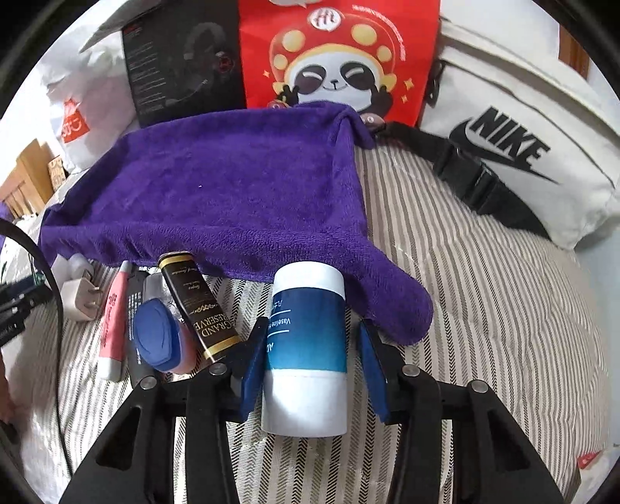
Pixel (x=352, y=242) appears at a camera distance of 11 centimeters.
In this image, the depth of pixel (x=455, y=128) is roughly 21 centimeters.
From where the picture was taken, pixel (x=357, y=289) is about 12 centimeters away.
